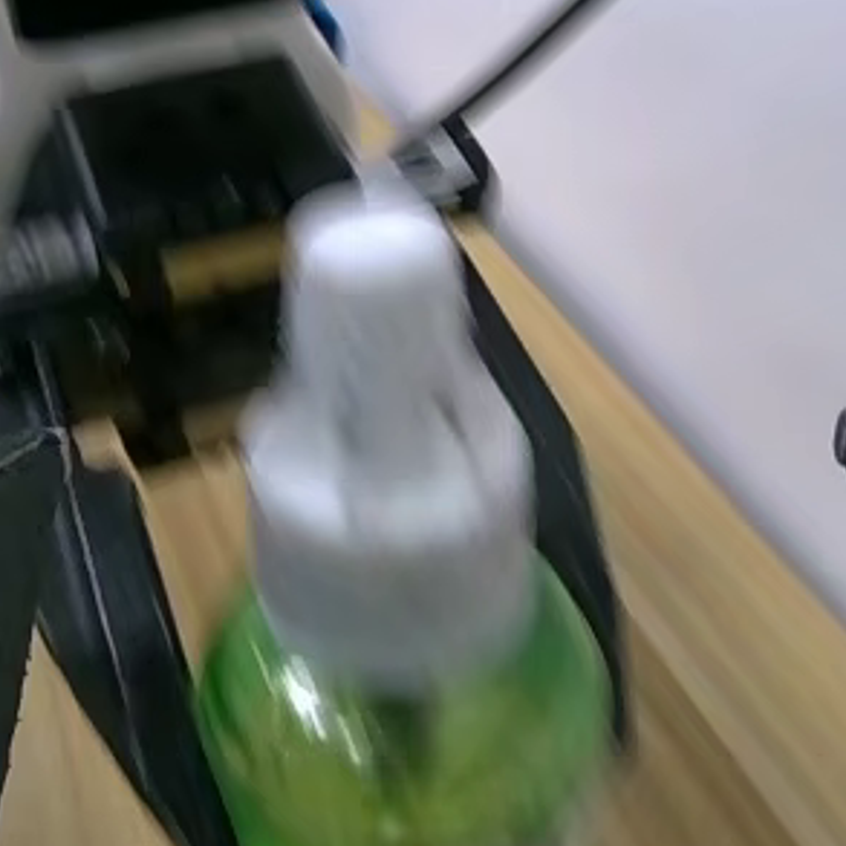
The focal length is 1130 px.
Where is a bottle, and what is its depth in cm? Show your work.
Position in the image: (402, 694)
Opposite edges: (215, 639), (530, 534)
Span in the image = √((530 − 215)² + (639 − 534)²) = 332 px
Physical span ≈ 3.5 cm
Depth = focal length × physical span / span in the image = 1130 × 3.5 / 332 = 11.9 cm
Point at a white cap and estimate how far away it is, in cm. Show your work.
Position in the image: (391, 469)
Opposite edges: (247, 450), (518, 427)
Span in the image = √((518 − 247)² + (450 − 427)²) = 272 px
Physical span ≈ 2.5 cm
Depth = focal length × physical span / span in the image = 1130 × 2.5 / 272 = 10.4 cm
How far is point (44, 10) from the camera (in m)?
0.14
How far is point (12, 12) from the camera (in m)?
0.14
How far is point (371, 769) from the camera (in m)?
0.11
